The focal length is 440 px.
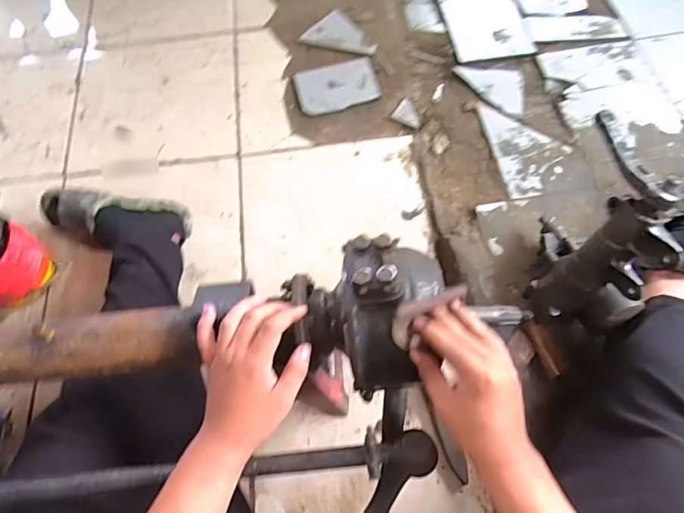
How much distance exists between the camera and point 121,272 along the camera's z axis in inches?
29.94

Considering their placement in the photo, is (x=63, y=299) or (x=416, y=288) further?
(x=63, y=299)

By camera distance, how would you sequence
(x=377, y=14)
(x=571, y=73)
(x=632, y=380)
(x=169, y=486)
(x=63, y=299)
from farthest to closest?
1. (x=377, y=14)
2. (x=571, y=73)
3. (x=63, y=299)
4. (x=632, y=380)
5. (x=169, y=486)

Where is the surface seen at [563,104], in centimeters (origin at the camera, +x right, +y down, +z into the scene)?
(51.4, -35.3, 103.1)

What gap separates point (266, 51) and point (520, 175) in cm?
69.6

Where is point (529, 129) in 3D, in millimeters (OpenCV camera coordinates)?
(419, -284, 993)

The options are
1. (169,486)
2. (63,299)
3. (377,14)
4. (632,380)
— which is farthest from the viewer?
(377,14)

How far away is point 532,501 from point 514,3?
3.899 feet

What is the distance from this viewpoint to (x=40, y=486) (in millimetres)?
468

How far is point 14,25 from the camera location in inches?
49.32

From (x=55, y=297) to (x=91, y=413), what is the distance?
0.437m

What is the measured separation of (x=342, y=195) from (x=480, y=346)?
1.910 ft

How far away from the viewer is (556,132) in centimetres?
99.5

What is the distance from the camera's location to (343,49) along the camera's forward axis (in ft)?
3.668

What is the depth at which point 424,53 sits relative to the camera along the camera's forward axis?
111.2 centimetres

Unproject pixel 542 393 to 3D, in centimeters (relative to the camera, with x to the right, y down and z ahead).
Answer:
(34.6, 23.7, 76.7)

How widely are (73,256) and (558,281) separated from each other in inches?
36.05

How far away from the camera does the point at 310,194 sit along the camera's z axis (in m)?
0.972

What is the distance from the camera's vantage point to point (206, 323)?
0.491m

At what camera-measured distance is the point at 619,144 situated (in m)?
0.652

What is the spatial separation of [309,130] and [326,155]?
0.267ft

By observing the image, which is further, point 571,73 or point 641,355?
point 571,73

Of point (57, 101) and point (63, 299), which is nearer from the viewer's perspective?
point (63, 299)
